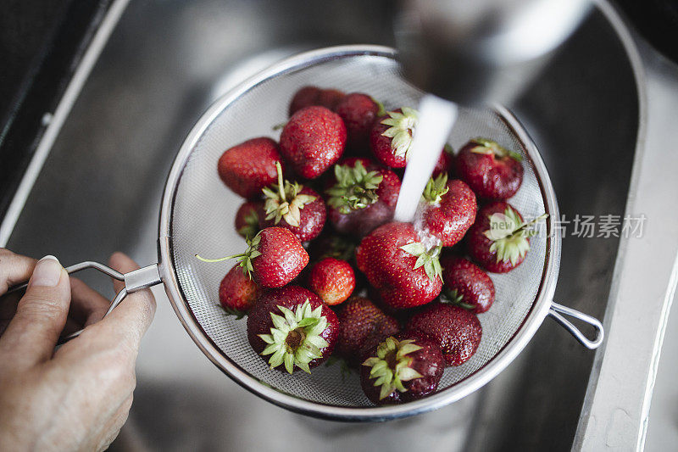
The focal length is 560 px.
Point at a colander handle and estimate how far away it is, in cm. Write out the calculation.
Pixel: (129, 287)
Endpoints: (7, 292), (159, 274)
Apparent size = sqrt((159 - 7)^2 + (292 - 274)^2) = 153 px
True size: about 6.6 cm
Distance from the camera = focal length * true size / apparent size = 560 * 6.6 / 153 = 24.2 cm
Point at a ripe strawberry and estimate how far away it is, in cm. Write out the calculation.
Pixel: (271, 257)
Endpoints: (197, 258), (308, 254)
Apparent size = sqrt((308 - 197)^2 + (258 - 254)^2) = 111 px
True size: about 4.7 cm
Distance from the camera = focal length * true size / apparent size = 560 * 4.7 / 111 = 23.7 cm
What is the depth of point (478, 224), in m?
0.270
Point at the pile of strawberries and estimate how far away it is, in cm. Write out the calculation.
Pixel: (358, 231)
Endpoints: (226, 150), (480, 328)
Apparent size = sqrt((480 - 226)^2 + (328 - 150)^2) = 310 px
True size: about 14.4 cm
Distance from the camera = focal length * true size / apparent size = 560 * 14.4 / 310 = 26.0 cm
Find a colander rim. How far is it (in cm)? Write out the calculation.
Pixel: (324, 408)
Endpoints: (164, 194), (537, 326)
Apparent size = sqrt((537 - 164)^2 + (326 - 194)^2) = 396 px
True size: about 17.4 cm
Distance from the camera = focal length * true size / apparent size = 560 * 17.4 / 396 = 24.6 cm
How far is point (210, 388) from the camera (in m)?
0.313
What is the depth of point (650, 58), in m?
0.302
